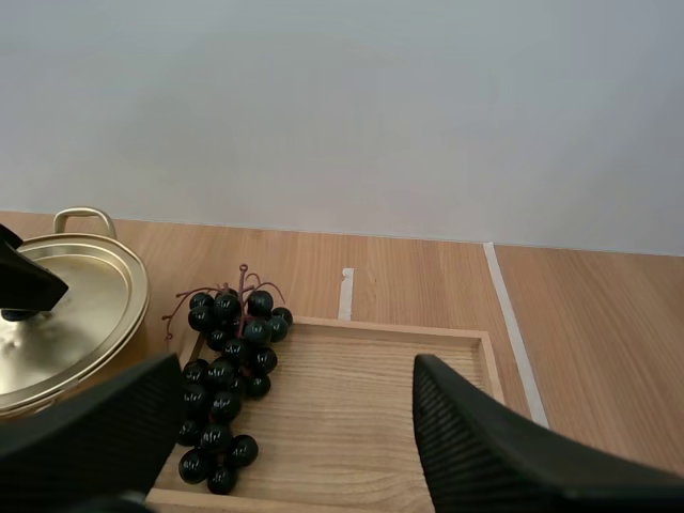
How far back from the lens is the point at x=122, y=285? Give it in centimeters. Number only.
33

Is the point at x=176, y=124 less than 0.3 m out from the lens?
no

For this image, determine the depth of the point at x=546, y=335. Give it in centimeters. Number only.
39

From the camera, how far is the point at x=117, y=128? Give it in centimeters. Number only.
42

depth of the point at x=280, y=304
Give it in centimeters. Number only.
41

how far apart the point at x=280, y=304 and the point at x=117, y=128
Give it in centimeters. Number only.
24

